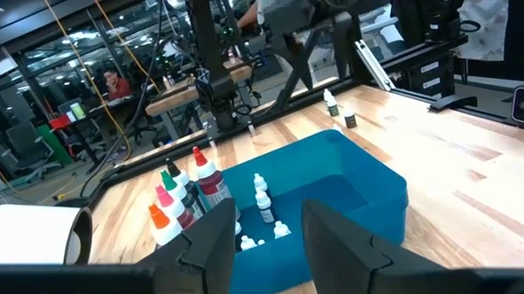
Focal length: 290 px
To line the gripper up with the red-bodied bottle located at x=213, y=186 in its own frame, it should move 2.1 inches left and 4.2 inches down.
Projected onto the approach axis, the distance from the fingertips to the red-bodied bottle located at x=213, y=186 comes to 10.0 inches.
